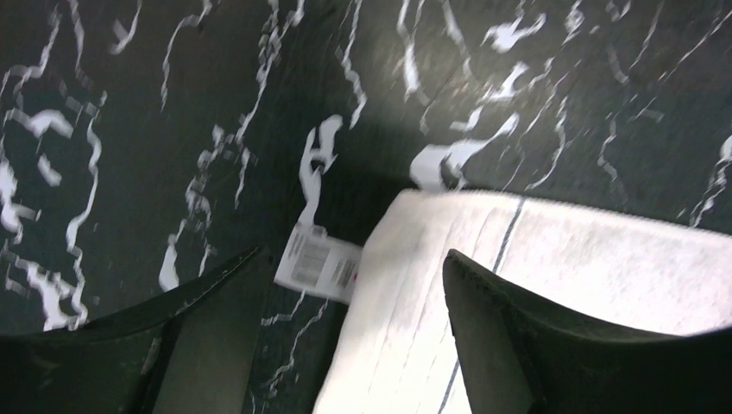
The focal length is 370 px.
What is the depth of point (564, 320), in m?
0.077
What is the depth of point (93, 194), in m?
0.159
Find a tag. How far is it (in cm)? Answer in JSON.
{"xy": [321, 259], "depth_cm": 17.4}
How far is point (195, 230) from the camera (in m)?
0.166
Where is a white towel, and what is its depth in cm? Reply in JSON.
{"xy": [634, 269], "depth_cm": 18.1}
